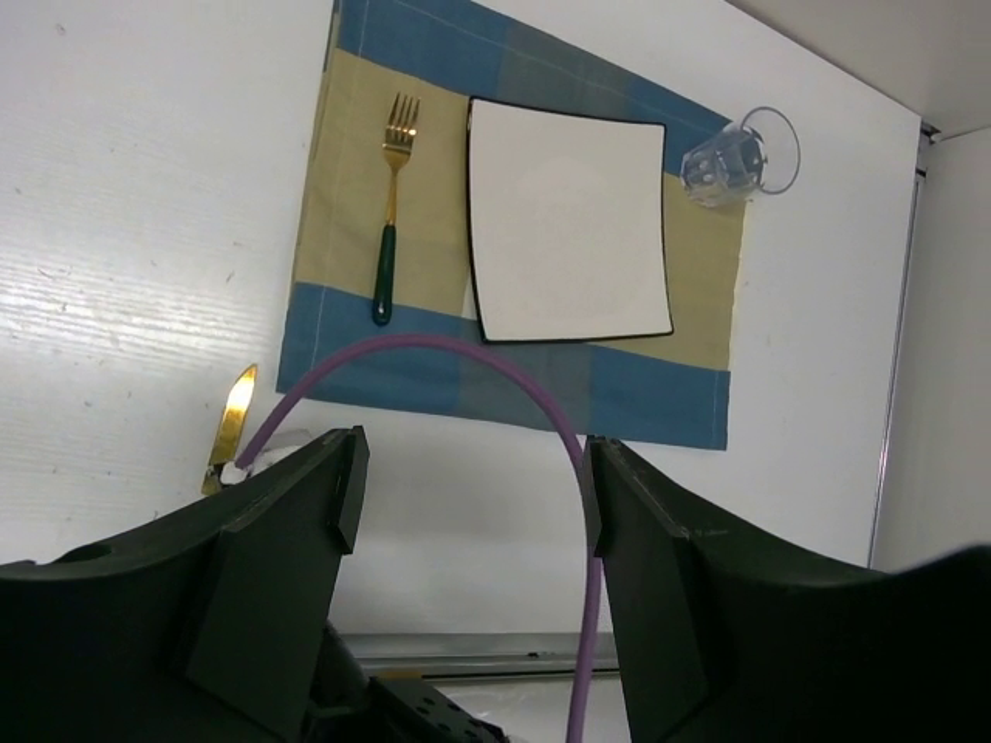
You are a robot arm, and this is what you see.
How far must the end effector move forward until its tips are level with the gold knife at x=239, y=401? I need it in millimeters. ~197 millimeters
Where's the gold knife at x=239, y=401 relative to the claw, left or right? left
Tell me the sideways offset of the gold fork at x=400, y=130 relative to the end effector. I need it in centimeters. 7.8 centimeters left
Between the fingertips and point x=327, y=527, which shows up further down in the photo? point x=327, y=527
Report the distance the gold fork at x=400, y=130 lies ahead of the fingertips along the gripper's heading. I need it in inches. ~15.8 inches
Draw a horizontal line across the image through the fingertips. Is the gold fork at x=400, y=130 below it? no
